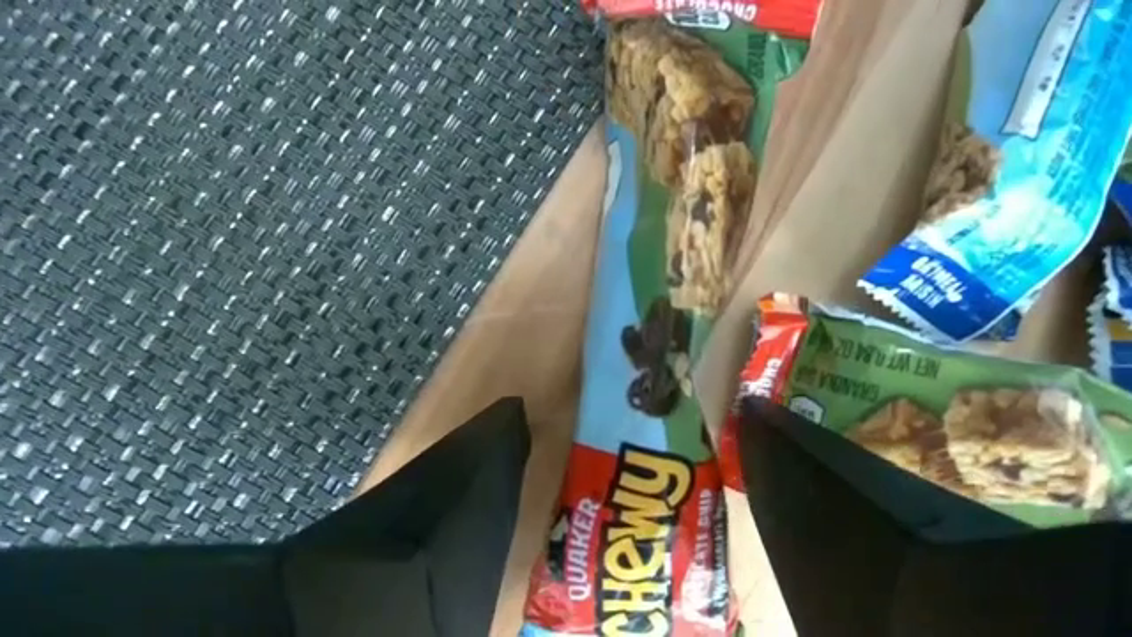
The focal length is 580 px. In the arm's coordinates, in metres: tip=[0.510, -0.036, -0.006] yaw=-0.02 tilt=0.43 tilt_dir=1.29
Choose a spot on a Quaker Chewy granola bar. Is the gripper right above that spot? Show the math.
Quaker Chewy granola bar: pixel (653, 337)
Spot straight below the gripper: (627, 417)
Gap right in the image ~ 0.001 m
Gap up in the image ~ 0.015 m
Image right, in the arm's axes = (cos(yaw), sin(yaw)) = (cos(-0.02), sin(-0.02)) = (1.000, -0.020)
Image up, in the arm's axes = (-sin(yaw), cos(yaw)) = (0.020, 1.000)
Move = gap right * image right + gap up * image up = 0.001 * (1.000, -0.020) + 0.015 * (0.020, 1.000) = (0.001, 0.015) m
New position = tip + move = (0.510, -0.036) + (0.001, 0.015) = (0.511, -0.021) m
Distance to move = sqrt(0.001**2 + 0.015**2) = 0.015 m
Lined up (within 0.02 m)? 0.015 < 0.02, so yes
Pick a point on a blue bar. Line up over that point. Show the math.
Blue bar: pixel (991, 230)
Spot straight below the gripper: (627, 417)
Gap right in the image ~ 0.066 m
Gap up in the image ~ 0.035 m
Image right, in the arm's axes = (cos(yaw), sin(yaw)) = (cos(-0.02), sin(-0.02)) = (1.000, -0.020)
Image up, in the arm's axes = (-sin(yaw), cos(yaw)) = (0.020, 1.000)
Move = gap right * image right + gap up * image up = 0.066 * (1.000, -0.020) + 0.035 * (0.020, 1.000) = (0.067, 0.034) m
New position = tip + move = (0.510, -0.036) + (0.067, 0.034) = (0.577, -0.002) m
Distance to move = sqrt(0.067**2 + 0.034**2) = 0.075 m
Lined up before moving (within 0.02 m)? 0.075 >= 0.02, so no
